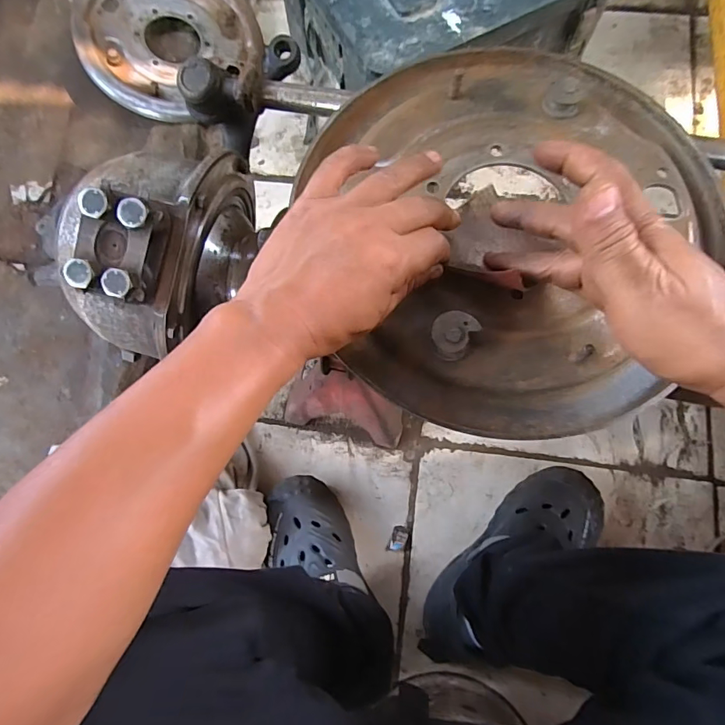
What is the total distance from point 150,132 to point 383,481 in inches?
26.72

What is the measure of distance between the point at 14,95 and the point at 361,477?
0.86 metres

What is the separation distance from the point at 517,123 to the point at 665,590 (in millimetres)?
350

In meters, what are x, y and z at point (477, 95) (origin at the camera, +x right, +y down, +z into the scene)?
(0.088, -0.202, 0.346)

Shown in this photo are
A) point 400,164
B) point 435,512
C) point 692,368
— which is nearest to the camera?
point 692,368

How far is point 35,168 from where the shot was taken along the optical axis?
734mm

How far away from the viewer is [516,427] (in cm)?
29.4

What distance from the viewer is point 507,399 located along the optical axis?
11.80 inches

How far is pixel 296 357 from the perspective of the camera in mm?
244

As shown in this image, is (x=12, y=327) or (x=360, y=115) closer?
(x=360, y=115)

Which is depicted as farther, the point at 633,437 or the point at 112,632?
the point at 633,437

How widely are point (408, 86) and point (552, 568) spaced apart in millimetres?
429

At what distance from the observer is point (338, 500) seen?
0.63m

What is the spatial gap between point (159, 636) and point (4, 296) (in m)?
0.69

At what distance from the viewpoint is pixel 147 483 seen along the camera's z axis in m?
0.19

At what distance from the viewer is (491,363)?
0.29 meters

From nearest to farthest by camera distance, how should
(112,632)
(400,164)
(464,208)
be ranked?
(112,632), (400,164), (464,208)

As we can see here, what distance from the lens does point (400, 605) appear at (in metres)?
0.59

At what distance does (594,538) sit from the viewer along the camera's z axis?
1.861ft

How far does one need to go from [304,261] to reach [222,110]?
0.26 meters

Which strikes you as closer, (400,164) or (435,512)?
(400,164)

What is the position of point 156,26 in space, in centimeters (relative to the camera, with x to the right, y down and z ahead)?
(-35.4, -57.7, 77.6)

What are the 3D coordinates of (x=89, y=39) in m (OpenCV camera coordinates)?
(-0.424, -0.501, 0.700)
